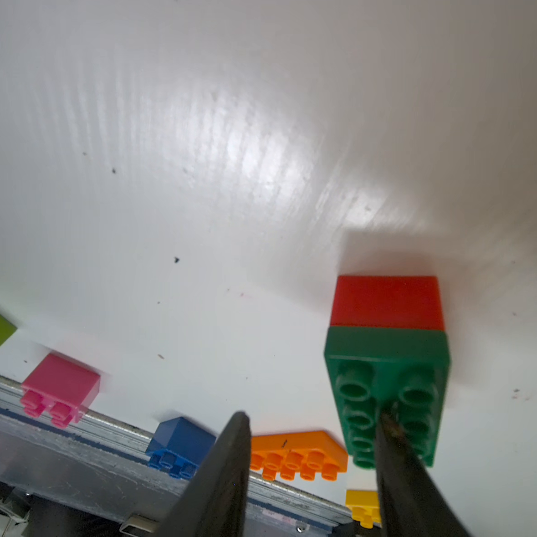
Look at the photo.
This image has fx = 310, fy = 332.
- If the red brick located at 388,300 were nudged away from the picture's centre line, which way would it travel, left or right?
= right
- To drag the red brick located at 388,300 toward the centre of the photo, which way should it be pulled, left or right?
= left
